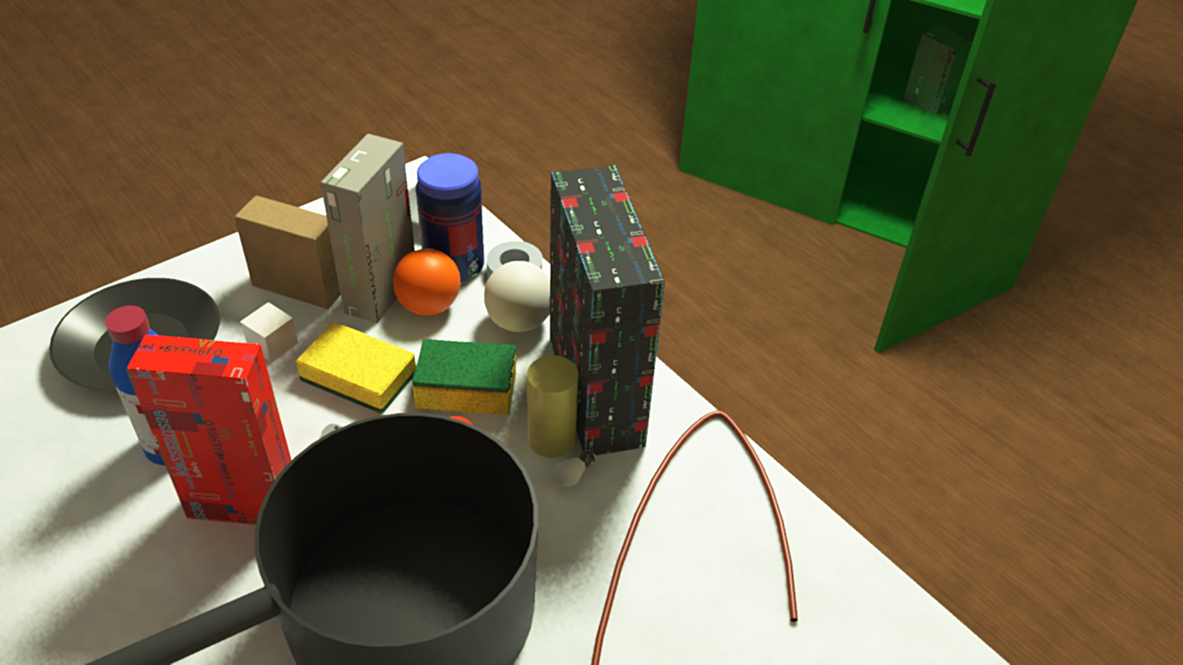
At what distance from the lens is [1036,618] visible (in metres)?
1.806

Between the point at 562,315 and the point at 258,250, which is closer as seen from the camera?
the point at 562,315

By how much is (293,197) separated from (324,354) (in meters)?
1.695

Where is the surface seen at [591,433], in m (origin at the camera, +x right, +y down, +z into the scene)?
(0.000, 0.089, 0.914)

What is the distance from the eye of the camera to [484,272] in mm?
1110

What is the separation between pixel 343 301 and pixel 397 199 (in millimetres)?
120

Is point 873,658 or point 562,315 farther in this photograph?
point 562,315

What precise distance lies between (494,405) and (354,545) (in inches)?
7.14

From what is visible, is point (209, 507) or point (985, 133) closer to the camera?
point (209, 507)

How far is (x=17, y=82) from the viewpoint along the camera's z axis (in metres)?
2.883

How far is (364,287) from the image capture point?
1.017m

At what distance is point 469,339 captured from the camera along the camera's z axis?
40.86 inches

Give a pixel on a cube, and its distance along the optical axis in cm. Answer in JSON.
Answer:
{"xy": [270, 331], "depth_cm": 98.8}

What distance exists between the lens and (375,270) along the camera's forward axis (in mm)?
1011

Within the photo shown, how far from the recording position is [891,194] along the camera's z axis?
2.645 metres

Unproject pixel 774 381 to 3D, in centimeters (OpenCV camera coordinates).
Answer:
(38.3, 10.3, 218.1)

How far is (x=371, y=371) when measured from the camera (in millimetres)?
965

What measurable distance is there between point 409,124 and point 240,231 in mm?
1842
